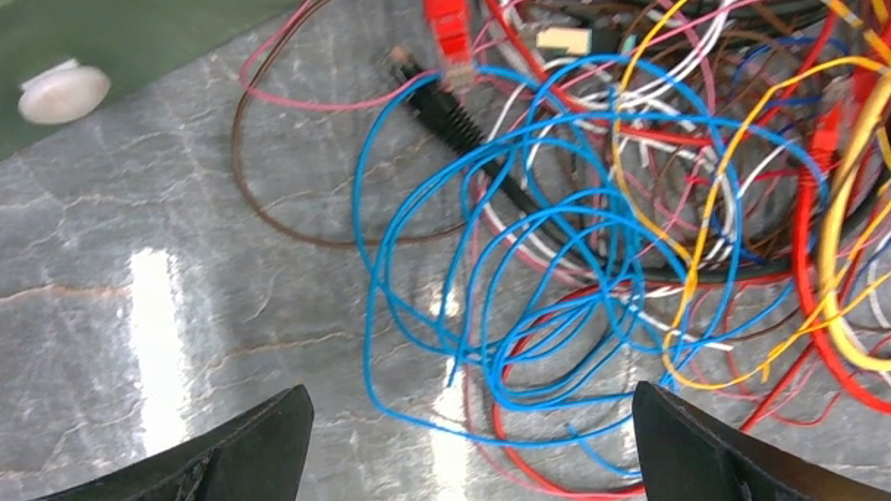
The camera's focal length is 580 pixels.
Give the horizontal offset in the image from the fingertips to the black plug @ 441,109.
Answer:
Left 0.010 metres
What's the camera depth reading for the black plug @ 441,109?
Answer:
~0.199 metres
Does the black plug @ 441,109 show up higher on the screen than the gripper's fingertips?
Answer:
Yes
